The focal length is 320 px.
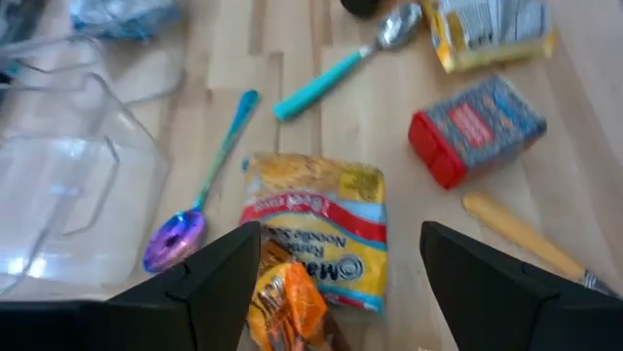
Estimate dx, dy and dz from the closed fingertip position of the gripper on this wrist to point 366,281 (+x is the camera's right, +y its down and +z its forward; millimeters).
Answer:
(28, 55, 119)

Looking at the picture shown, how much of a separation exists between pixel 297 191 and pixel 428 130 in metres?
0.115

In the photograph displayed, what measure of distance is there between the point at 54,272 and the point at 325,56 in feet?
1.139

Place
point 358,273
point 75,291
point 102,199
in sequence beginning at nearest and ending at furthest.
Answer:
1. point 358,273
2. point 75,291
3. point 102,199

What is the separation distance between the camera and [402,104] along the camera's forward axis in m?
0.313

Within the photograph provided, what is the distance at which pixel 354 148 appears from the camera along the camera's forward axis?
0.302 meters

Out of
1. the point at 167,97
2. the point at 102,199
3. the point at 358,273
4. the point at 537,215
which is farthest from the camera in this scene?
the point at 167,97

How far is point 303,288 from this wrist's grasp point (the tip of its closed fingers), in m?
0.126

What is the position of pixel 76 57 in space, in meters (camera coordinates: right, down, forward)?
(-0.310, -0.158, 0.407)

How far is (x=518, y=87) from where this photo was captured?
30.3 cm

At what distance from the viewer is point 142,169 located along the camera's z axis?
1.071 feet

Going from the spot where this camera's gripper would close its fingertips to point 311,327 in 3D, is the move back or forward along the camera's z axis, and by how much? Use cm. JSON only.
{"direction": "forward", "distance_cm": 10.0}

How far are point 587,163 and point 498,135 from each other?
96 mm

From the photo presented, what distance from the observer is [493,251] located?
8.2 cm

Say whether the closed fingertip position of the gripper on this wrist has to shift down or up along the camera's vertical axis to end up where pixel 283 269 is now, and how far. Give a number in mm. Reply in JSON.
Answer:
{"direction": "down", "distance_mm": 47}

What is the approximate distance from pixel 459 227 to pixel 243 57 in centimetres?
29.3

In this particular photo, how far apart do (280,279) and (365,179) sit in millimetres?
97

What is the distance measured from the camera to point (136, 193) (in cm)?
31.6

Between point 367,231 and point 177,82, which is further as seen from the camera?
point 177,82

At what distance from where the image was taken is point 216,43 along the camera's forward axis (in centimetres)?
38.1

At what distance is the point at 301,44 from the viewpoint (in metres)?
0.362

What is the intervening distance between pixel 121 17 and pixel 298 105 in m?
0.253

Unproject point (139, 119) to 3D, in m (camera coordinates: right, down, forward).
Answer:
(-0.196, -0.066, 0.353)

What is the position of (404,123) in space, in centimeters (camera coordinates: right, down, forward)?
(8.7, -5.3, 30.5)

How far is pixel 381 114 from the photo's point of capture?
31.2 cm

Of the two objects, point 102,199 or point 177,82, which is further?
point 177,82
